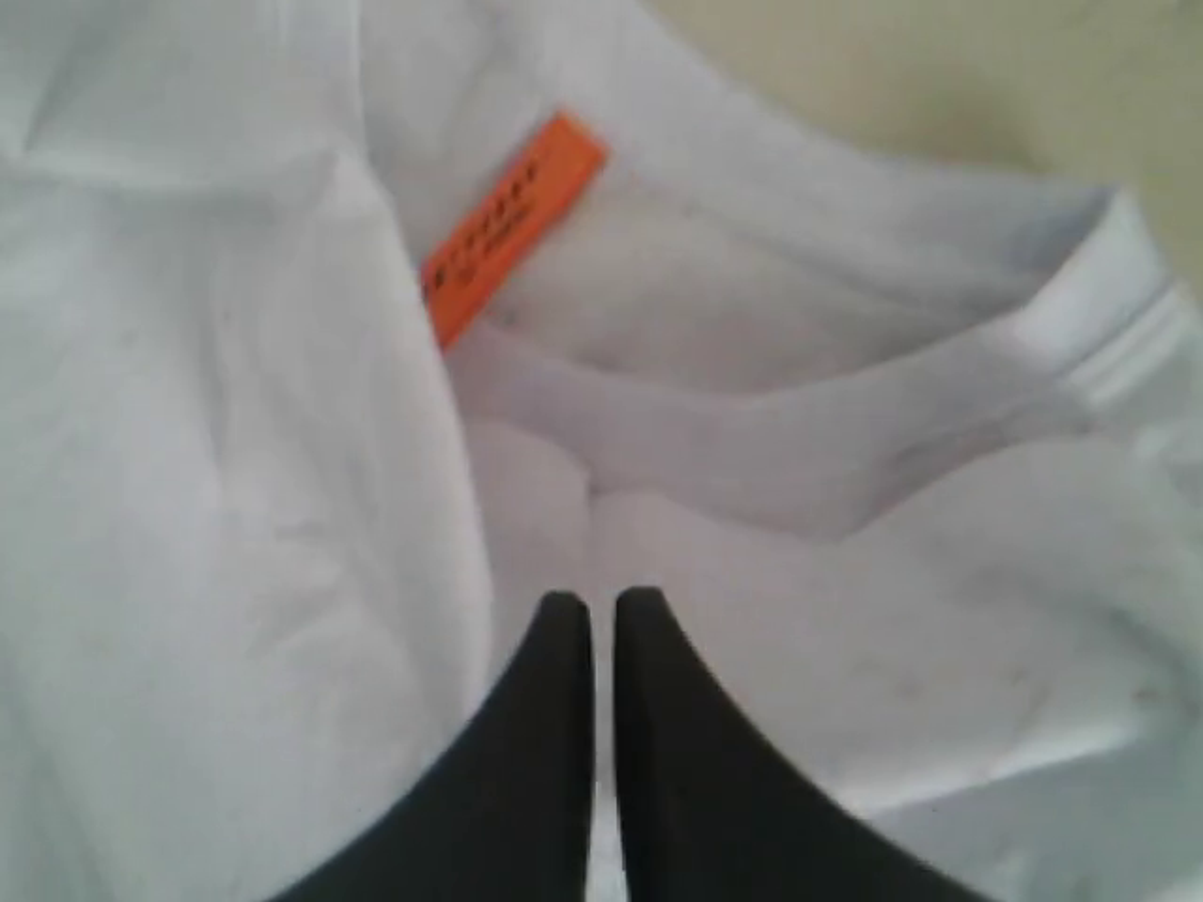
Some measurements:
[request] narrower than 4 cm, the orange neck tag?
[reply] Yes.
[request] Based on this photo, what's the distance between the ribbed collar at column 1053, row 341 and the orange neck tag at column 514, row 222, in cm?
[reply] Around 11 cm.
